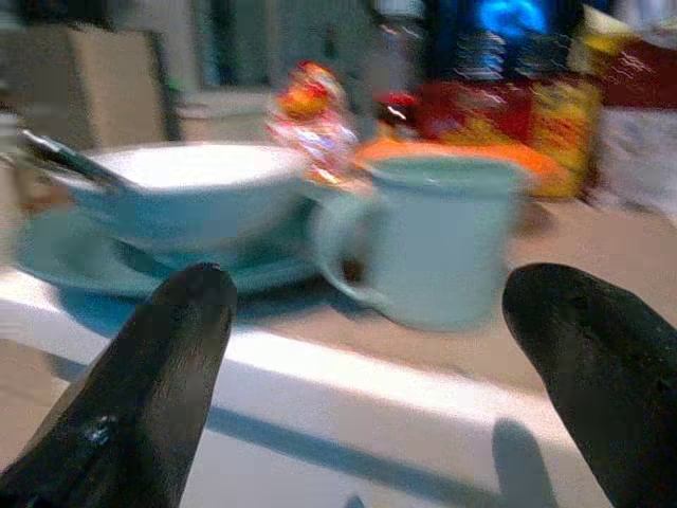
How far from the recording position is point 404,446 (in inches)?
7.10

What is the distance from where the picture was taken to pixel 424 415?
172 mm

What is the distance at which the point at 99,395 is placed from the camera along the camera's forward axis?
5.7 cm

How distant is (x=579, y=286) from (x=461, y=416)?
0.343ft

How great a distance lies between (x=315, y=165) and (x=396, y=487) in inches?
15.88

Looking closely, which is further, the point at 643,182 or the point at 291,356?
the point at 643,182

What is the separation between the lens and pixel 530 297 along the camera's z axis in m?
0.091

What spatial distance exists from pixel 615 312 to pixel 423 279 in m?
0.138

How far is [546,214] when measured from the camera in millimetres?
418

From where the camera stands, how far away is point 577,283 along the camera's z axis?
0.083 m

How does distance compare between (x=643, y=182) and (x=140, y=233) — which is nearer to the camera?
(x=140, y=233)

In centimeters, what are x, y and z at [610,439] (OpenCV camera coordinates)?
(4.5, 3.1, 7.0)

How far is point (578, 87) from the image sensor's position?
1.397 feet

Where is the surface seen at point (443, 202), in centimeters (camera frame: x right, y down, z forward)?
(4.7, -2.0, 19.2)

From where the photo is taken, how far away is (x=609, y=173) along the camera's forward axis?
1.397ft

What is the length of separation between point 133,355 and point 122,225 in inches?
7.41

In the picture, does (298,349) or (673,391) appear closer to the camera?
(673,391)

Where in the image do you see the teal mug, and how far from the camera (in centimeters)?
(450,249), 20.0 centimeters
